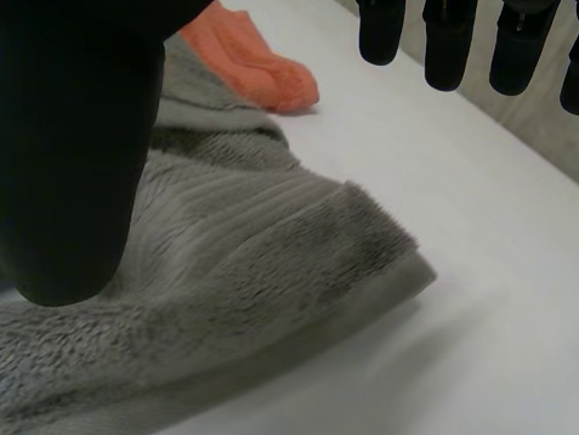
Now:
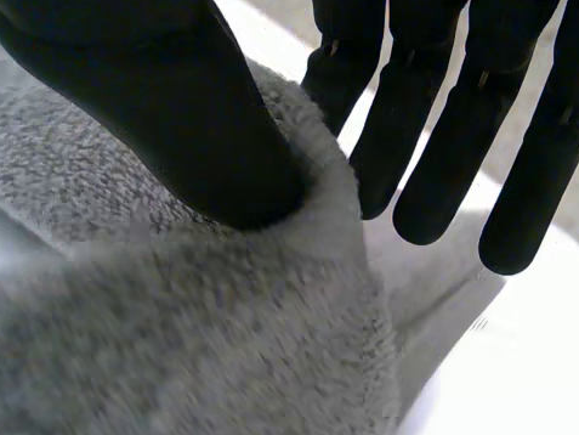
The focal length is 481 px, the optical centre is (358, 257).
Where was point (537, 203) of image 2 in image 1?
moved
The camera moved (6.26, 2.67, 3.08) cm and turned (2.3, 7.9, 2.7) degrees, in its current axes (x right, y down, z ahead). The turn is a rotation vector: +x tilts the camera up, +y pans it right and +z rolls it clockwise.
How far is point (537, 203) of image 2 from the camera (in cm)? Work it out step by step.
Same point in image 1: it moved, so can't triangulate
Depth ≈ 12.8 cm
